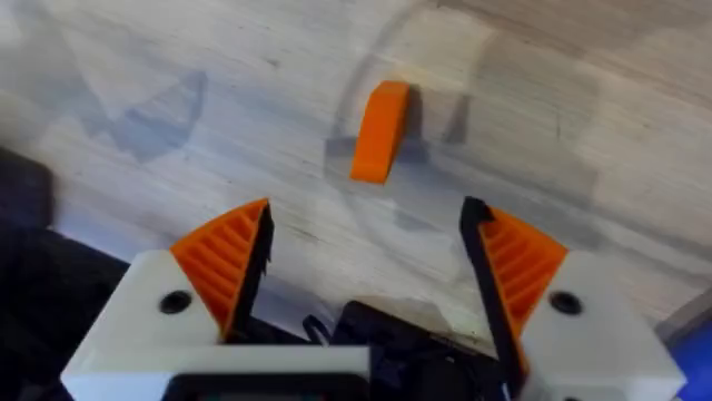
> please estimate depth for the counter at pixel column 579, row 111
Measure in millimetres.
Its depth is about 263 millimetres.
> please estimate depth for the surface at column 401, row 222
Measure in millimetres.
Its depth is about 321 millimetres.
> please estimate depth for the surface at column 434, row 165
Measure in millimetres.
Its depth is about 297 millimetres.
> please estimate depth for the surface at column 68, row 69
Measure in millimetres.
Its depth is about 327 millimetres.
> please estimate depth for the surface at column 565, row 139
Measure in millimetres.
Its depth is about 272 millimetres.
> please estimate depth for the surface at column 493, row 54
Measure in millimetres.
Its depth is about 260 millimetres.
